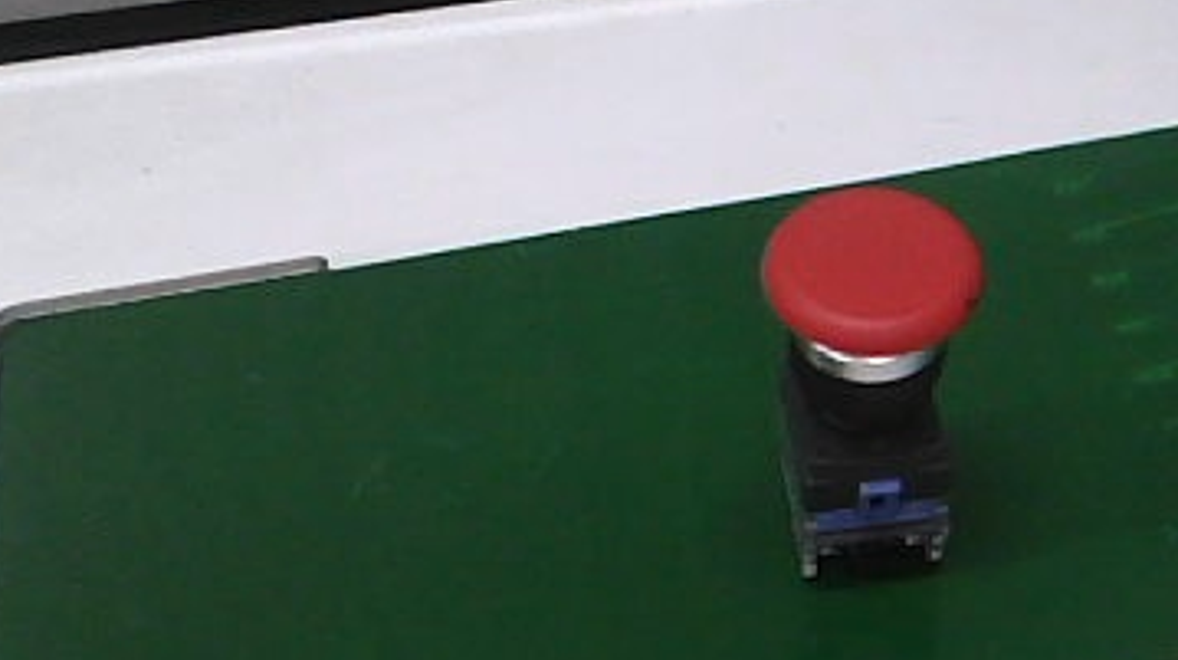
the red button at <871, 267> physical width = 3.7cm
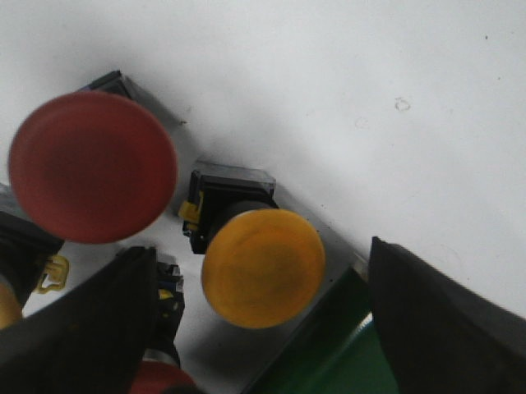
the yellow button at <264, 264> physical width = 3.8cm
